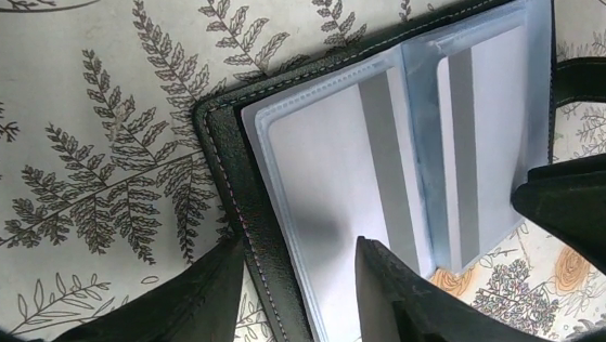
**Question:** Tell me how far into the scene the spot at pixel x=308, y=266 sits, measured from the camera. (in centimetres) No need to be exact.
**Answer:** I'd estimate 15 centimetres.

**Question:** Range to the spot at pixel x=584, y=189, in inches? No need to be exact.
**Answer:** Close to 7 inches.

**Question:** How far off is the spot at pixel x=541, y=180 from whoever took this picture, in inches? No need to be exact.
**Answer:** Maybe 7 inches.

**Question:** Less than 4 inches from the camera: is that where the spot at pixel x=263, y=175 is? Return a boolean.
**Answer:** False

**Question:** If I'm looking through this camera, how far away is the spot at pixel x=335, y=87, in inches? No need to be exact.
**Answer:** Estimated at 6 inches.

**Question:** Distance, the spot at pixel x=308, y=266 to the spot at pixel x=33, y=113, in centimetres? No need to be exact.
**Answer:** ~9 centimetres

